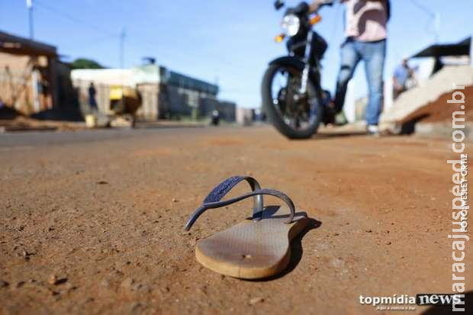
**What's the distance to the blue sandal strap located at (238,199) from the camera position (cm)?**
60.3 cm.

**Compute the depth of the flip-flop sandal in camera coordinates. Use cm.**
61.6 cm.

